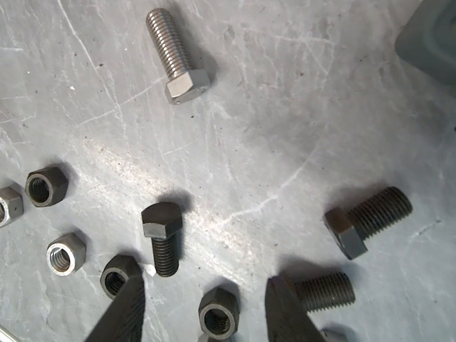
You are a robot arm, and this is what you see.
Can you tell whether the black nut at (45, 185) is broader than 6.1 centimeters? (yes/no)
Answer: No.
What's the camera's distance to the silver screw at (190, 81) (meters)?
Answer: Roughly 0.148 meters.
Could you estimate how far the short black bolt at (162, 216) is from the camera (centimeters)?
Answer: It's about 16.8 centimeters away.
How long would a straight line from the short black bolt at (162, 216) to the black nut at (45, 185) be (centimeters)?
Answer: My estimate is 9.4 centimeters.
